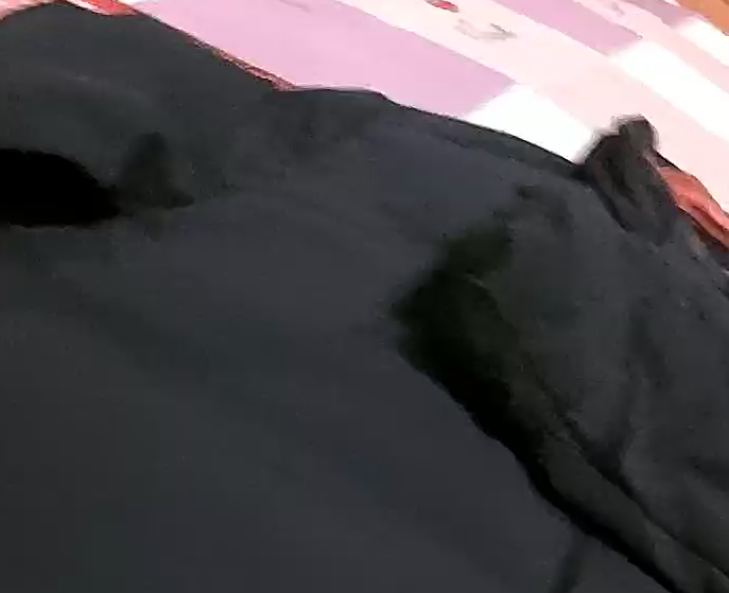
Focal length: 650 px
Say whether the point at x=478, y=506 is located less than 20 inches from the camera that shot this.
Yes.
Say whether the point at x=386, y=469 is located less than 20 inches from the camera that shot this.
Yes.
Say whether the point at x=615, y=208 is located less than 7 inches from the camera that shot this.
No.
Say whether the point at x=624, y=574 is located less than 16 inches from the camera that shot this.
Yes.
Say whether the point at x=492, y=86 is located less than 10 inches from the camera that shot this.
No.
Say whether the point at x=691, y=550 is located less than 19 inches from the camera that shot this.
Yes.
